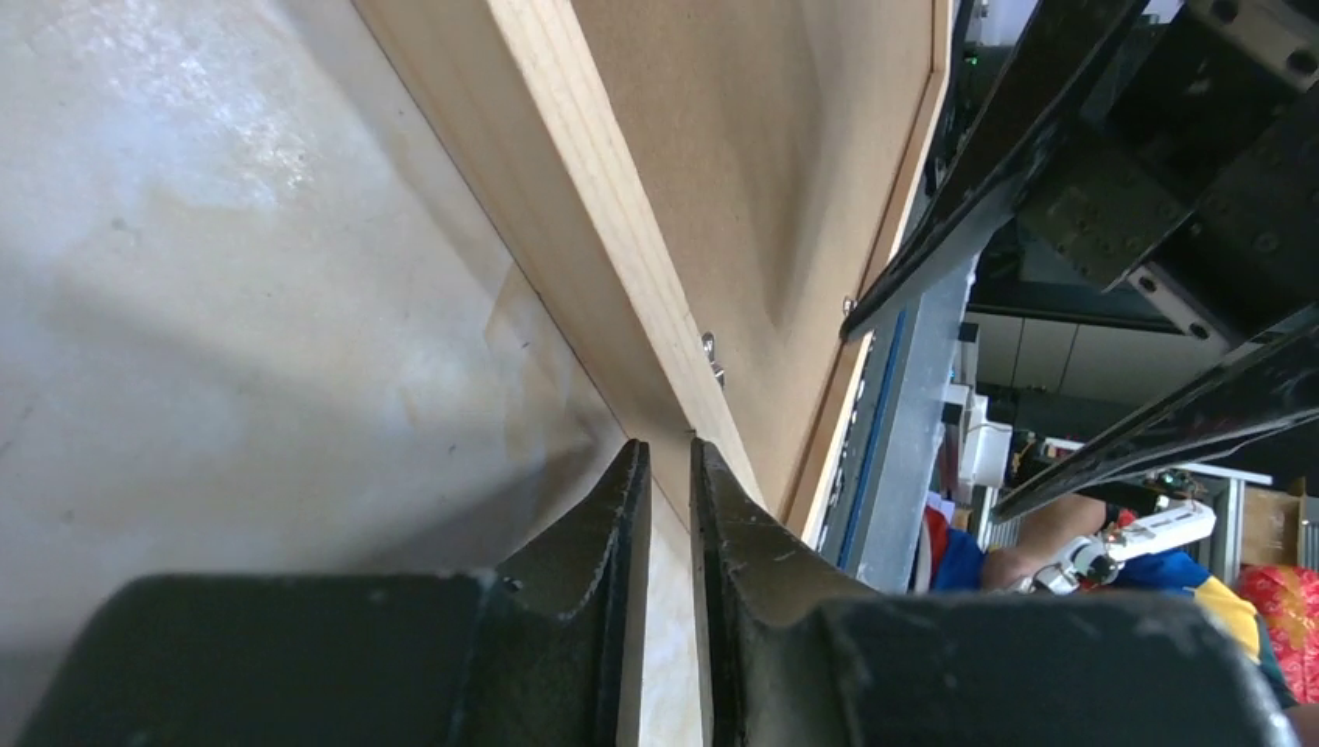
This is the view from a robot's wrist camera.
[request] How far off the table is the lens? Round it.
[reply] 8 cm
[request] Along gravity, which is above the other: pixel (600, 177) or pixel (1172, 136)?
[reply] Pixel (1172, 136)
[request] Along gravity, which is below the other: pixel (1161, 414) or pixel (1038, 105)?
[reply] Pixel (1038, 105)
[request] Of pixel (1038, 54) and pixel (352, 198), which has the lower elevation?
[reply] Pixel (352, 198)
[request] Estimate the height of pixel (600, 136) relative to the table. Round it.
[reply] 2 cm
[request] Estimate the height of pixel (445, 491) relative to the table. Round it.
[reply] 0 cm
